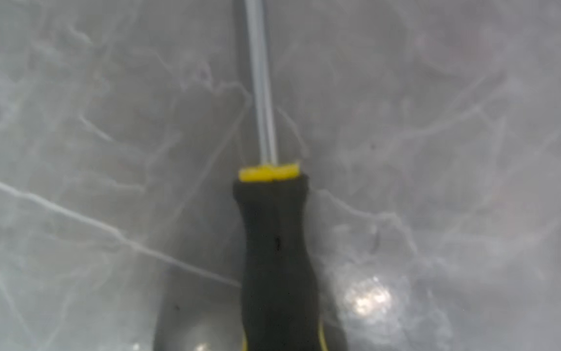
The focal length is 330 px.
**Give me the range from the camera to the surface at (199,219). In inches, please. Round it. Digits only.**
3

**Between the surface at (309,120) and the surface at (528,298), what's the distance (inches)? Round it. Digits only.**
3

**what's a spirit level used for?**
it's used to check whether a surface is perfectly horizontal or vertical.

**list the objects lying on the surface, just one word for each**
screwdriver

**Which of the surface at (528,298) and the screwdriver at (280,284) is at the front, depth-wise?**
screwdriver at (280,284)

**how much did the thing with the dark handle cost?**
i can't tell what it cost from a photo.

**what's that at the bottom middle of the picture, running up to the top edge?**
it's a screwdriver with a dark handle and a yellow collar.

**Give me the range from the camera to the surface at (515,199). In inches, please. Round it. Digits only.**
4

